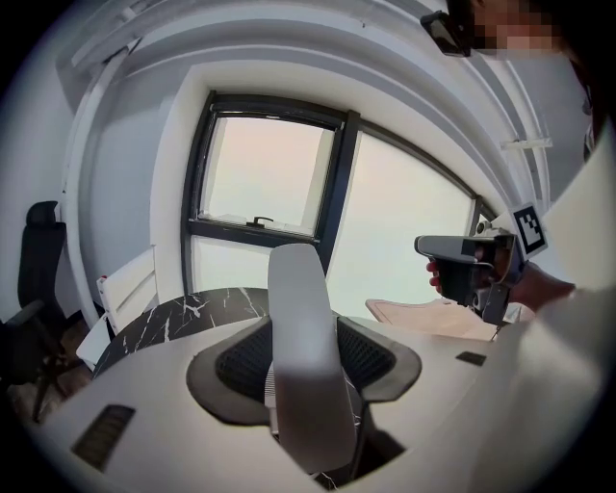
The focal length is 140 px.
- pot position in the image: No pot in view
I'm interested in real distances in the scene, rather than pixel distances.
- line length pixel (384,234) to pixel (208,205): 1270 millimeters
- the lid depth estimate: Not in frame
- pixel (363,233) / pixel (317,188) distance: 453 millimeters
- the white telephone handset range from camera: 65 millimeters
